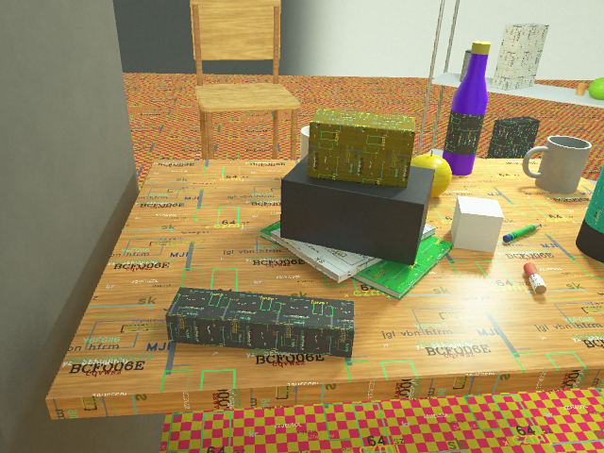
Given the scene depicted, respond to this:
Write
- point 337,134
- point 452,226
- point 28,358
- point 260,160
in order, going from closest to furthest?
1. point 28,358
2. point 337,134
3. point 452,226
4. point 260,160

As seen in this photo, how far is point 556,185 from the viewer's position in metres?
0.83

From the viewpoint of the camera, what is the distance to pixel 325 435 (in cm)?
116.2

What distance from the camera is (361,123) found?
0.57m

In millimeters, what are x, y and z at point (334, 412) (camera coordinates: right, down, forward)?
(83, 476, 1222)

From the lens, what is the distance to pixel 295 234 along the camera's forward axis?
0.62 m

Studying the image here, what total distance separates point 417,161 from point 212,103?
58.04 inches

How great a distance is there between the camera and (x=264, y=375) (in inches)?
17.54

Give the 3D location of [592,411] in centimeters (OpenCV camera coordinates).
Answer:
(76.2, 48.5, 125.7)

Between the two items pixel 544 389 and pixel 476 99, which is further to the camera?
pixel 476 99

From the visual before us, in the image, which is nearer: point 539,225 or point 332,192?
point 332,192

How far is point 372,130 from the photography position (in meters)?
0.56

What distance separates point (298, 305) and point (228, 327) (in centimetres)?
7.2

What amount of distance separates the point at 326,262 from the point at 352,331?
142 mm

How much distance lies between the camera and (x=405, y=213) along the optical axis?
1.819 feet

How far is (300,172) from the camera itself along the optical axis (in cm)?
61.2

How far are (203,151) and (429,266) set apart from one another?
2.06 m
